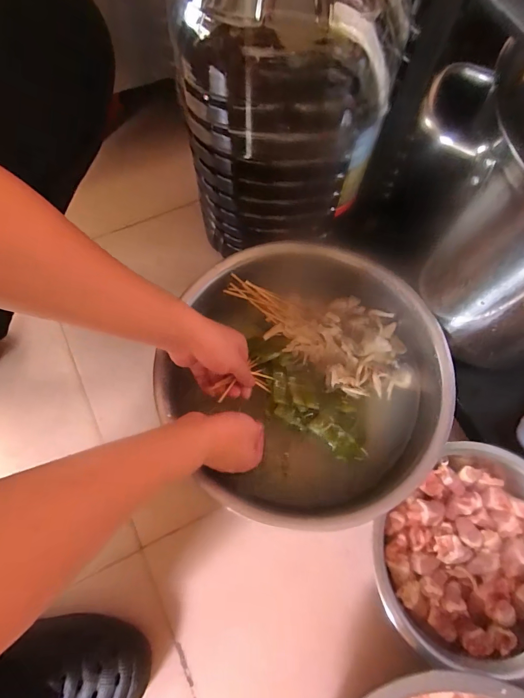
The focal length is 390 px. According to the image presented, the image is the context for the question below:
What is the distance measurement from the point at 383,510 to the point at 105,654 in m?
0.359

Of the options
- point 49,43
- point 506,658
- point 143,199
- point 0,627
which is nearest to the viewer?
point 0,627

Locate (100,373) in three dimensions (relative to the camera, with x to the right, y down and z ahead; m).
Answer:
(-0.271, 0.041, 0.653)

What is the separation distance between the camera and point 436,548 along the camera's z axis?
0.500m

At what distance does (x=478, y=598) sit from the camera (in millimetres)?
481

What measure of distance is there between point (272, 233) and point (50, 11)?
1.100 ft

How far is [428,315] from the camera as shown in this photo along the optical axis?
1.733 ft

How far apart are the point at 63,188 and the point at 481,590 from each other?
31.64 inches

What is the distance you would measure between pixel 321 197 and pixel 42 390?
523 millimetres

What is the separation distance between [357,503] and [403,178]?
0.488m

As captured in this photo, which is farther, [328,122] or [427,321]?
[427,321]

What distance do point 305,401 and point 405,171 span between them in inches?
15.25

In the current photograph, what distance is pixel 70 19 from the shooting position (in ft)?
1.213

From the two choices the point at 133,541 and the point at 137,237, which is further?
the point at 137,237

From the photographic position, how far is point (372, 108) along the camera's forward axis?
401 millimetres

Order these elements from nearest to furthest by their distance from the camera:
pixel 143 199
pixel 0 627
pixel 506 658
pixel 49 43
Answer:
pixel 0 627 < pixel 49 43 < pixel 506 658 < pixel 143 199

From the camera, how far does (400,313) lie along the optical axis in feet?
1.865

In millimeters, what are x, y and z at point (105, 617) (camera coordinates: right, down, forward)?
(-198, 340, 494)

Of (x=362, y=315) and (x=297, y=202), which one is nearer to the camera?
(x=297, y=202)

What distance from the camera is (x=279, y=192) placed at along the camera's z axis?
1.634ft

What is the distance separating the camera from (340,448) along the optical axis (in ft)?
1.746

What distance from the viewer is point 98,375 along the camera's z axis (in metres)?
0.653

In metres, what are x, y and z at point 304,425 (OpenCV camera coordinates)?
(0.057, 0.104, 0.530)
